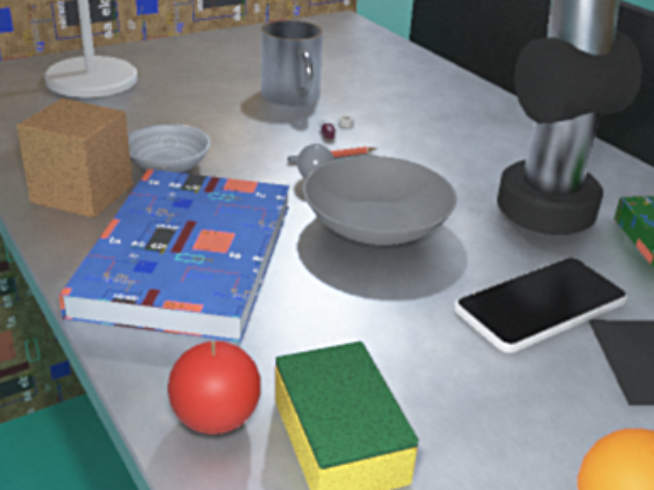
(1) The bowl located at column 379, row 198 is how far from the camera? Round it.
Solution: 81 cm
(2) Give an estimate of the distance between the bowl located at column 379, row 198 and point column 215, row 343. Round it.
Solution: 32 cm
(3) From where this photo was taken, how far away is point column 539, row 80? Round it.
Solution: 72 cm
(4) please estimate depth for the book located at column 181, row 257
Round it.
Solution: 67 cm
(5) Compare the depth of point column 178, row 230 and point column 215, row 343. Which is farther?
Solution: point column 178, row 230
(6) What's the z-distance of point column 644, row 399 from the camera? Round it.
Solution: 59 cm
